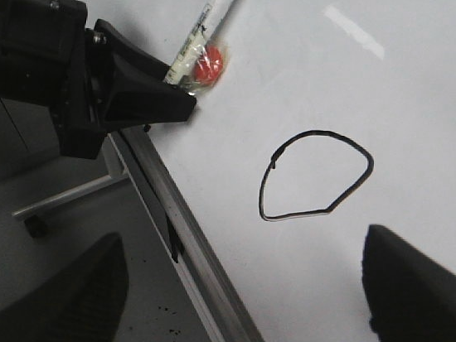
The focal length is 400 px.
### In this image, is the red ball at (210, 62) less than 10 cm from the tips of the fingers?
No

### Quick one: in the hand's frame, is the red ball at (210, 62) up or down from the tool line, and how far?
2.6 cm up

